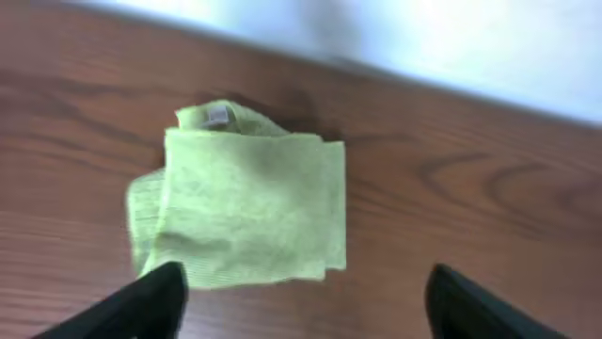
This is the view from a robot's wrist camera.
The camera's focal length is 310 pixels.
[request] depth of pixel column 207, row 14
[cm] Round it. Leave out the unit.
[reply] 33
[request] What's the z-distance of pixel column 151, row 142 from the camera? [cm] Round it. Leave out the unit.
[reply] 30
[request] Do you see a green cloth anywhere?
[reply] yes
